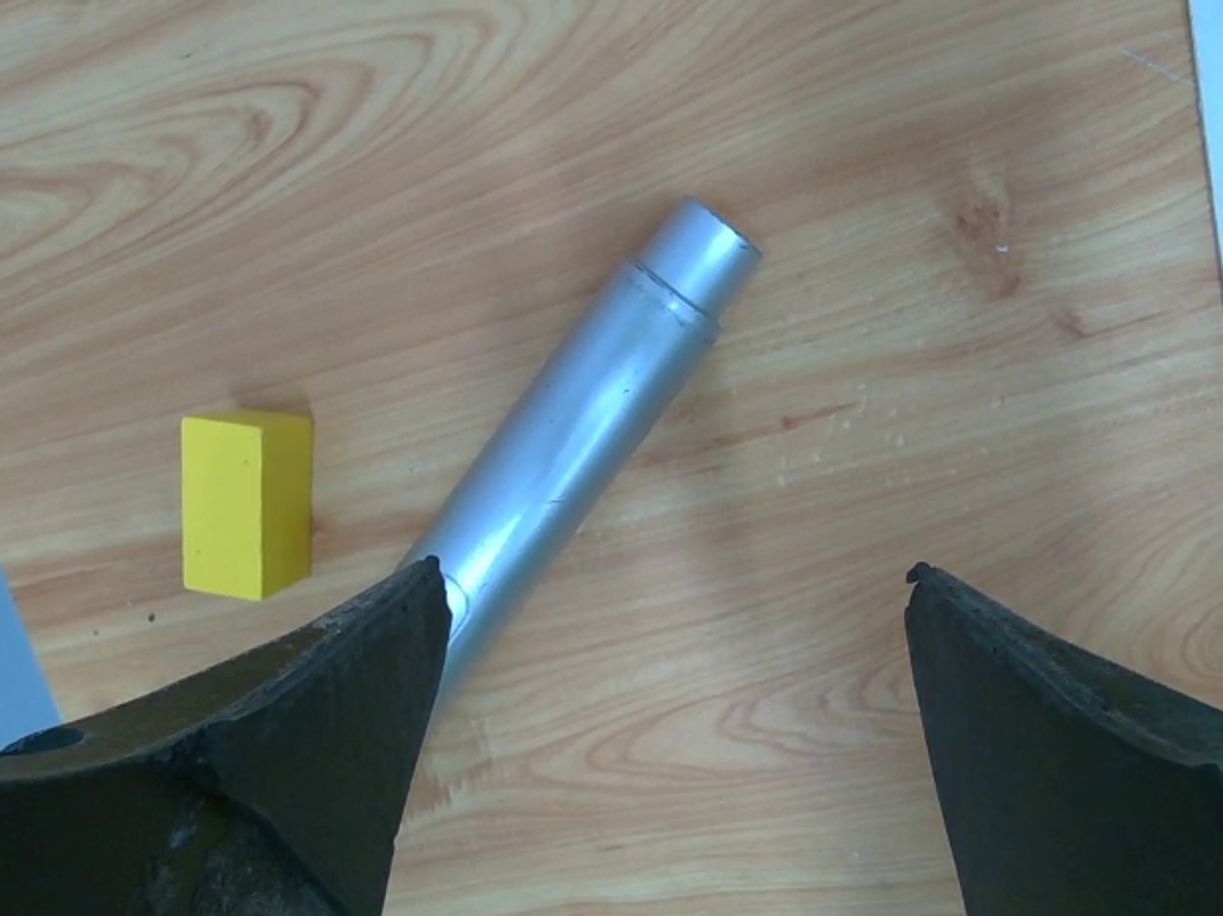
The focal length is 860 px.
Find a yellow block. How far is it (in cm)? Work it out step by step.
Pixel: (250, 503)
Edge pixels: (247, 410), (247, 600)
Apparent size = 600 − 410 = 190 px
Real size ≈ 5.3 cm
Depth = focal length × real size ÷ apparent size = 860 × 5.3 ÷ 190 = 24.0 cm
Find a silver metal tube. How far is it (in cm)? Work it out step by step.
Pixel: (594, 428)
Edge pixels: (511, 414), (607, 484)
Apparent size = √((607 − 511)² + (484 − 414)²) = 119 px
Real size ≈ 3.0 cm
Depth = focal length × real size ÷ apparent size = 860 × 3.0 ÷ 119 = 21.7 cm
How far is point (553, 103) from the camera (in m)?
0.226
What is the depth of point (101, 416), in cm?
26.3
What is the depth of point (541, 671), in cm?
25.8
